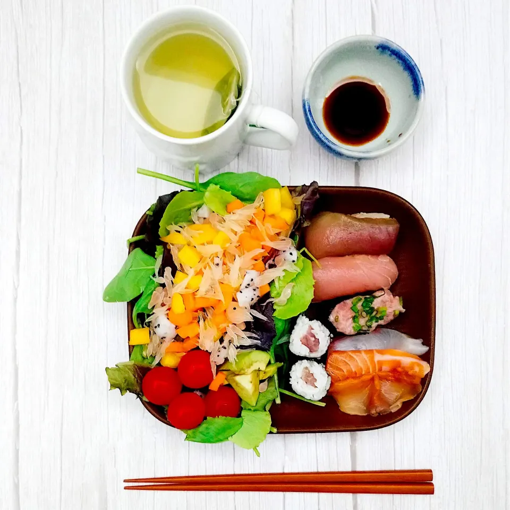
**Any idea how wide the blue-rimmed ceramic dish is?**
Looks like 8.8 cm.

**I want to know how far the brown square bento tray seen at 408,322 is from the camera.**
It's roughly 56.3 cm from the lens.

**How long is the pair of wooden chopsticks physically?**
Approximately 22.5 cm.

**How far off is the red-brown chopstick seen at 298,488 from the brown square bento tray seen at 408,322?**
About 14.6 cm apart.

